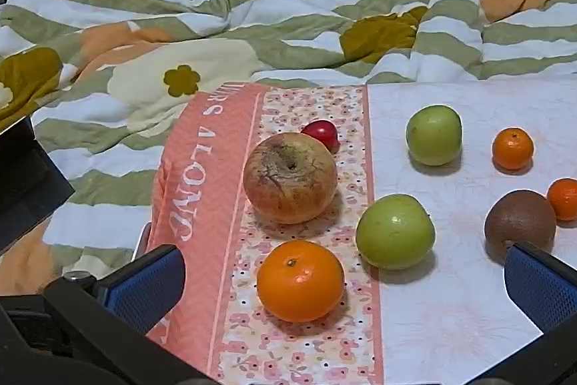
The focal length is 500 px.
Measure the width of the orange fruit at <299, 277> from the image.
57 millimeters
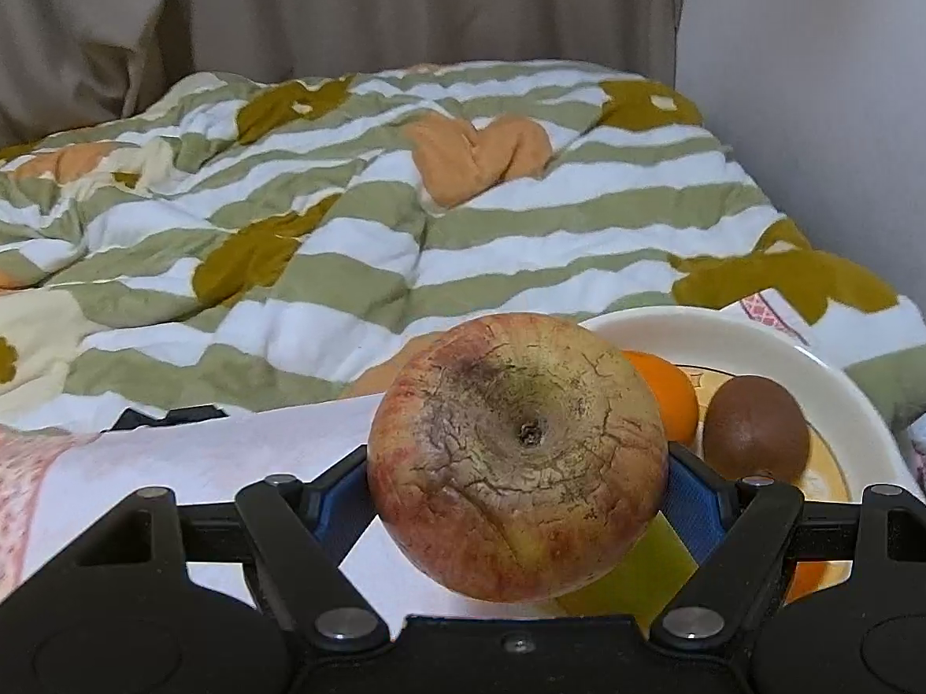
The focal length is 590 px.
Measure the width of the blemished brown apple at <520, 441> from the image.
64 millimeters
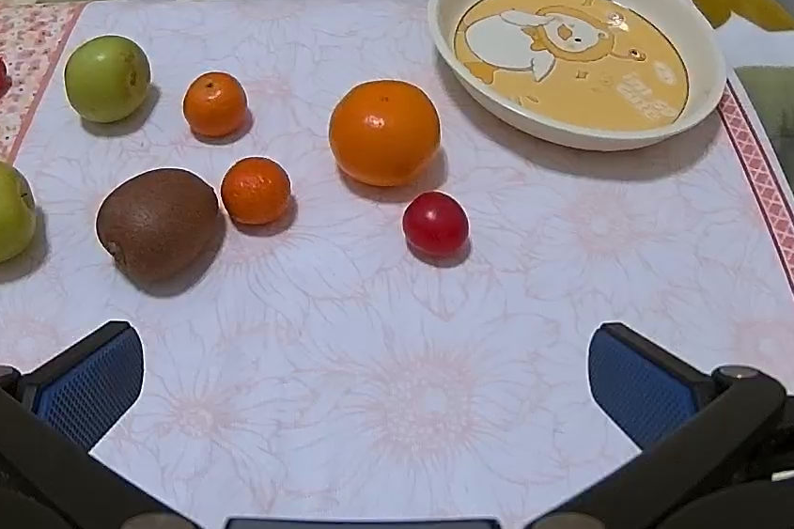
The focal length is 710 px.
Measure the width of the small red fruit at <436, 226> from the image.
34 millimeters
